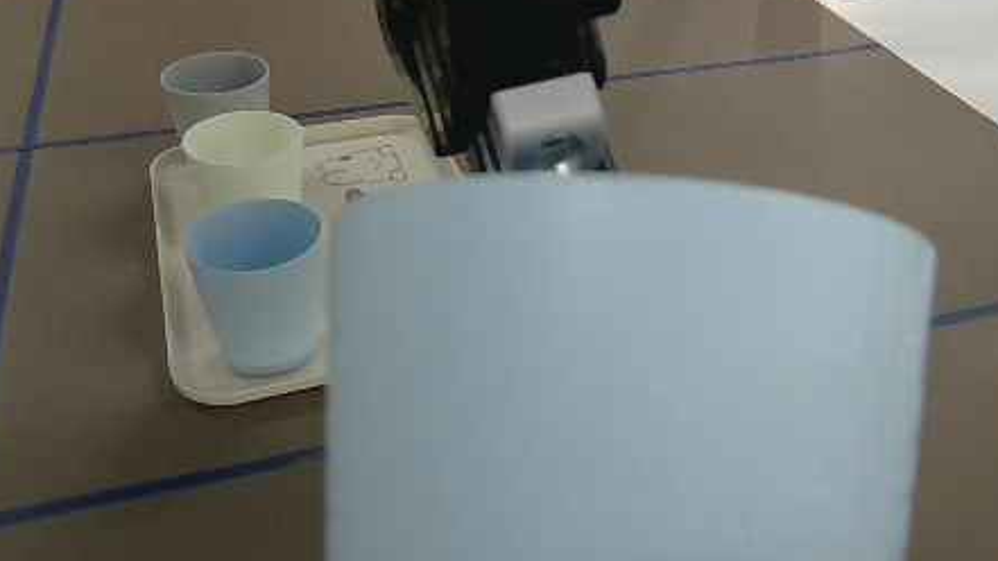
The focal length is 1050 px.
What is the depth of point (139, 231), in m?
0.740
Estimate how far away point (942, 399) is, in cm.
61.7
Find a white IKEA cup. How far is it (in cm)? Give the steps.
Position in the image: (245, 152)
Endpoints: (189, 166), (301, 151)
Size in the image = √((301 − 189)² + (166 − 151)²) = 113 px
Physical size ≈ 7.0 cm
Depth = focal length × physical size ÷ size in the image = 1050 × 7.0 ÷ 113 = 65.0 cm
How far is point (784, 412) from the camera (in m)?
0.116
